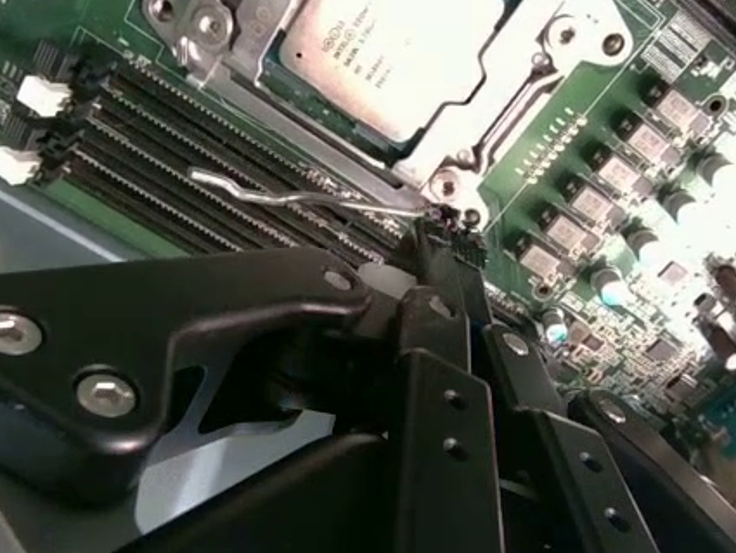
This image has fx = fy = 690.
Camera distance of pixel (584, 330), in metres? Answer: Looks like 0.205 meters.
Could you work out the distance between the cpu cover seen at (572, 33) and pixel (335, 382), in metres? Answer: They're about 0.105 meters apart.
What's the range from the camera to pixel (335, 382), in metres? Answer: Close to 0.112 meters.
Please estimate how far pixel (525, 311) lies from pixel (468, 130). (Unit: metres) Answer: Just about 0.060 meters.
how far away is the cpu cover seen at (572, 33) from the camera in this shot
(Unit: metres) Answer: Roughly 0.162 meters.
